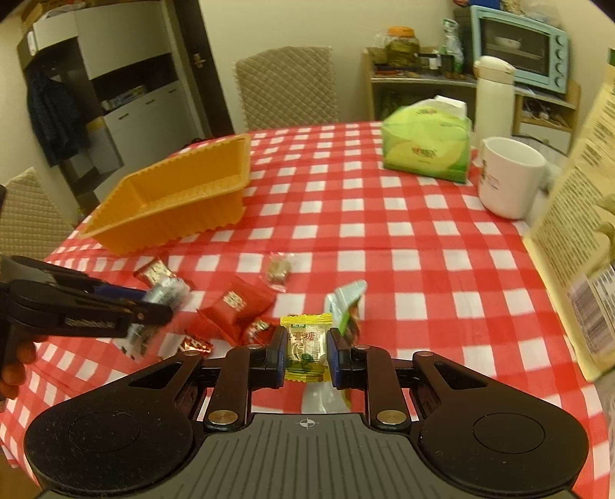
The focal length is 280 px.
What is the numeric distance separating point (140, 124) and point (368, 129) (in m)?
2.442

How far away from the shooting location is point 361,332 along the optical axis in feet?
0.757

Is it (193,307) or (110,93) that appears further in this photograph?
(110,93)

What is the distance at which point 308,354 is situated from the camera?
129mm

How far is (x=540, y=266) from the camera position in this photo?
23.2cm

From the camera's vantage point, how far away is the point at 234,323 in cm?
23.4

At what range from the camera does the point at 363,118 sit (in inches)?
49.80

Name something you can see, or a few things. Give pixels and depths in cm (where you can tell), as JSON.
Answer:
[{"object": "red-and-white checked tablecloth", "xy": [384, 238], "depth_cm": 30.5}, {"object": "plain orange basket", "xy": [184, 199]}, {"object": "yellow candy", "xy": [306, 346], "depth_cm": 13.2}, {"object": "tissue pack", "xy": [426, 150], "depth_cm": 35.0}, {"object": "mug", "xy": [507, 177], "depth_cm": 25.6}]

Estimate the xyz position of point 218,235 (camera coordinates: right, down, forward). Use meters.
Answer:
(-0.115, -0.039, 0.362)

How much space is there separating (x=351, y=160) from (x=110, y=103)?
2650 mm

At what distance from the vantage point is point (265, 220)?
0.368 metres

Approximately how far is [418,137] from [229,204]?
0.890ft

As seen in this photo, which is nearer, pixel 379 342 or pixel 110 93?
pixel 379 342

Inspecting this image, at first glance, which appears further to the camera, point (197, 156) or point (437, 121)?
point (197, 156)

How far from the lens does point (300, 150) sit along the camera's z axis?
0.520 m

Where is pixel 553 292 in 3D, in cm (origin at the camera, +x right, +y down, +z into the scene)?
(24.5, 2.7, 20.6)

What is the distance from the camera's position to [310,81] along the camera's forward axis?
1017 mm

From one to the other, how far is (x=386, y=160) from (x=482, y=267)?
22.9 cm
